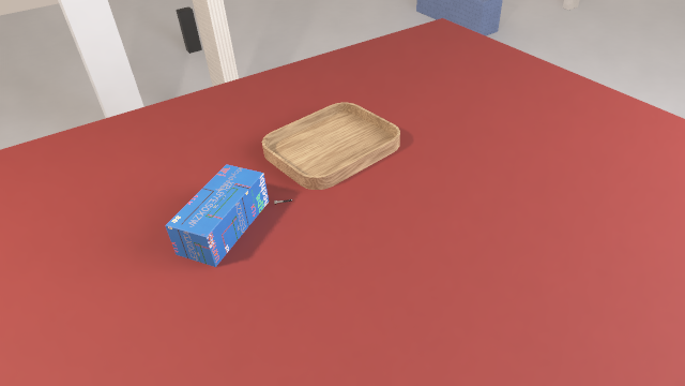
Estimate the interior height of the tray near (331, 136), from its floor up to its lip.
around 17 millimetres
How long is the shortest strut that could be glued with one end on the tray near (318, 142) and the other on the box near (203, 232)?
around 50 millimetres
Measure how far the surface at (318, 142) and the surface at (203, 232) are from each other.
around 259 millimetres
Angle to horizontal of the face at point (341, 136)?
around 0 deg
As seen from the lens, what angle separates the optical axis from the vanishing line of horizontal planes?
around 39 deg
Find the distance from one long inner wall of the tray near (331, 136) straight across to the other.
around 134 millimetres
